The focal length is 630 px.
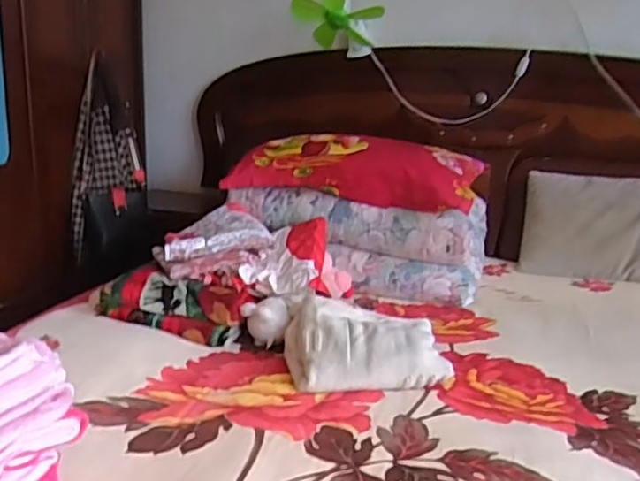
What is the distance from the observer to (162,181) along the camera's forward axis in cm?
240.2

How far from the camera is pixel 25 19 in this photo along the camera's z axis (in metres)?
1.79

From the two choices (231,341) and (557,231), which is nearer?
(231,341)

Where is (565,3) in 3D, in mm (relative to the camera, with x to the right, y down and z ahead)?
(690, -667, 1765)

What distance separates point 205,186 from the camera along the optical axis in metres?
2.36

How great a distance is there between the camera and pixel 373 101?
2056 mm

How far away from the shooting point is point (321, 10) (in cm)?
186.4

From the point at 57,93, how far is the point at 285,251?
993mm

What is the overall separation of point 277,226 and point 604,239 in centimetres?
89.9

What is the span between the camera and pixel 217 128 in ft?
7.52

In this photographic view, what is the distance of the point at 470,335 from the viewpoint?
1375mm

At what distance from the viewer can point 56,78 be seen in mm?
1924

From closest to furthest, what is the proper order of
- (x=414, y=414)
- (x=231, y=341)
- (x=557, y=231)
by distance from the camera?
1. (x=414, y=414)
2. (x=231, y=341)
3. (x=557, y=231)

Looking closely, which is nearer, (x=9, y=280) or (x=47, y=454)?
(x=47, y=454)

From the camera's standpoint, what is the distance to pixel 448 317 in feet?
4.92

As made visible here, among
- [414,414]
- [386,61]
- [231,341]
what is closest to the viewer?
[414,414]

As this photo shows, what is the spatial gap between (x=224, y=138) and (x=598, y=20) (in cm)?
127.2

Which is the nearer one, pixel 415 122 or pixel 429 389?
pixel 429 389

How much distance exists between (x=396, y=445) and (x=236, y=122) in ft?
5.06

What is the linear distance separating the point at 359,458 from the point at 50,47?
156.1 centimetres

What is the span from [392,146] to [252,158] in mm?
369

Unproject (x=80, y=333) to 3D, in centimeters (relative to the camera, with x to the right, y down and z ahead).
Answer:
(-50.6, 19.7, 132.3)

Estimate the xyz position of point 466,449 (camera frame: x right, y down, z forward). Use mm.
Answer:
(232, 332, 996)
